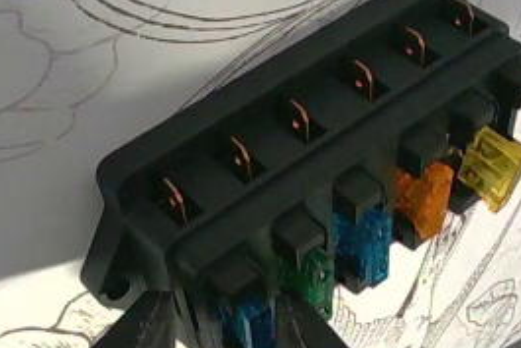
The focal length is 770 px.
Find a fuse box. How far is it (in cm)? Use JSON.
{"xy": [337, 152], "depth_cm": 14.7}
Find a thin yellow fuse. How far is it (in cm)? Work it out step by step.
Location: (494, 162)
Endpoints: (478, 194), (506, 138)
Span in the image = √((506 - 478)² + (194 - 138)²) = 63 px
Real span ≈ 1.4 cm
Distance = focal length × real span / span in the image = 770 × 1.4 / 63 = 17.1 cm
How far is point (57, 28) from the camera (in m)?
0.121
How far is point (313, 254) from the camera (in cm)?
14.5
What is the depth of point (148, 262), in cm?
14.5
